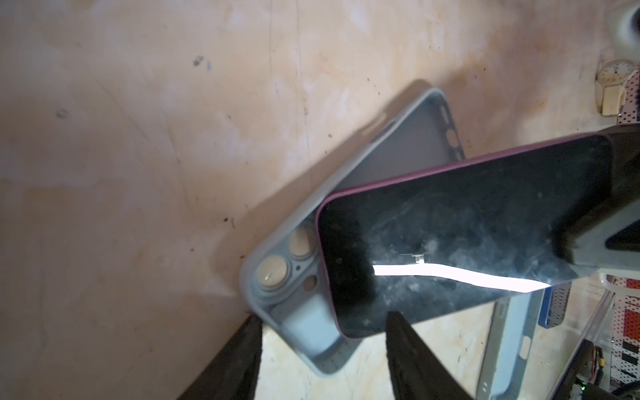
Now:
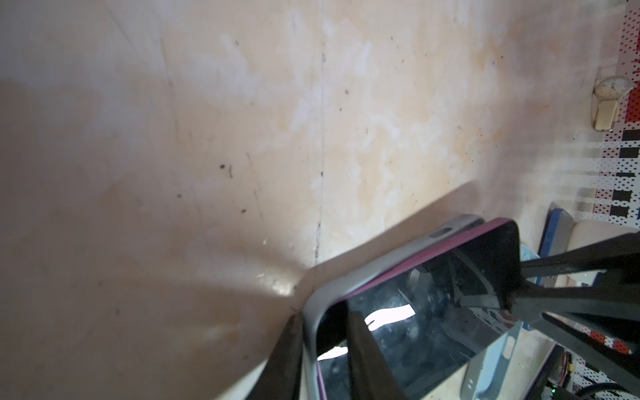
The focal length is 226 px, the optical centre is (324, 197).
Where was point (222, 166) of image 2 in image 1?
[225, 219]
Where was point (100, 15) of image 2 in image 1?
[123, 121]
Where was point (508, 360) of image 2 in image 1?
[525, 361]
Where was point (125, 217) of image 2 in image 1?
[152, 272]
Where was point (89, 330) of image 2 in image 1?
[130, 365]
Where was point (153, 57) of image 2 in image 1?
[164, 144]
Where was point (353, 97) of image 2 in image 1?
[336, 139]
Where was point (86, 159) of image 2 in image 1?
[120, 232]
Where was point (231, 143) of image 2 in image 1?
[231, 199]
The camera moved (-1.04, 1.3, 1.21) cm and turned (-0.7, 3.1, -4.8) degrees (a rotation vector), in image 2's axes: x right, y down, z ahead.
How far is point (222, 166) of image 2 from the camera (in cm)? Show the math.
In image 1: (225, 219)
Lens distortion: small
Without the rotation = (225, 219) rotated by (0.7, -3.1, 4.8) degrees = (209, 208)
Parallax in y = 208 - 166 = 42 px
Pixels from centre = 208 - 197 = 11 px
Depth = (focal length * move down - pixels from centre * move ahead) / parallax = (226 * 1.3 - 11 * 1.21) / 42 = (293.8 - 13.31) / 42 = 280.49 / 42 = 6.7 cm
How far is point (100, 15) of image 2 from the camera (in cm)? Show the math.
In image 1: (123, 121)
Lens distortion: small, but non-square pixels can throw off triangulation
Depth by eye ~ 5.5 cm
